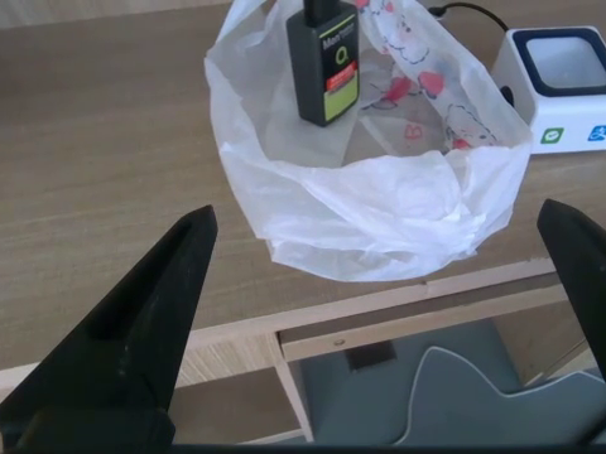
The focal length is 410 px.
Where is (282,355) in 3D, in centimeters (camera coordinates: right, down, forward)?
(-1.8, 12.7, 40.4)

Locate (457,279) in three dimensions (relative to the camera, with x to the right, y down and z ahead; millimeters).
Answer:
(120, 41, 306)

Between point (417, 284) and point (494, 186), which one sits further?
point (417, 284)

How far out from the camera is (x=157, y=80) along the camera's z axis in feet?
1.54

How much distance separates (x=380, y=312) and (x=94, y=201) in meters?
0.27

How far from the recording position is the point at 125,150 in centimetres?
40.4

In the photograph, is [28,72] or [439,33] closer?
[439,33]

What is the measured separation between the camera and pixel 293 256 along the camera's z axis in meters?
0.28

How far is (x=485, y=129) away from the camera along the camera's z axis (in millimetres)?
298

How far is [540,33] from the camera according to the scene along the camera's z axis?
37.5 centimetres

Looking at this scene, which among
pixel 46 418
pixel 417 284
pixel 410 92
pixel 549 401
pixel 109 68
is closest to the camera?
pixel 46 418

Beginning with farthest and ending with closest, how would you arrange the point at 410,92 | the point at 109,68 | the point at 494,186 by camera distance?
the point at 109,68
the point at 410,92
the point at 494,186

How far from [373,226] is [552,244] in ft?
0.43

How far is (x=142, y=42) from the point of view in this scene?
0.52 m

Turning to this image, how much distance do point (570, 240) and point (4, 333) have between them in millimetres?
347

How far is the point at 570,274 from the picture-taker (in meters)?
0.10

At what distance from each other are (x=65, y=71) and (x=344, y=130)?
33.4 centimetres

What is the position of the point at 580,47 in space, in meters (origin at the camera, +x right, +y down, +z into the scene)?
(0.261, -0.169, 0.367)

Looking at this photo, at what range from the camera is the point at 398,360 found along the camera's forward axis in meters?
0.93

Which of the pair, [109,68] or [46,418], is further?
[109,68]

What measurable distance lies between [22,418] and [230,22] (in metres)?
0.37

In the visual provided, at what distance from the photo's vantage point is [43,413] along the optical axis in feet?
0.22

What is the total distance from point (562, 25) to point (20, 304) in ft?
2.21
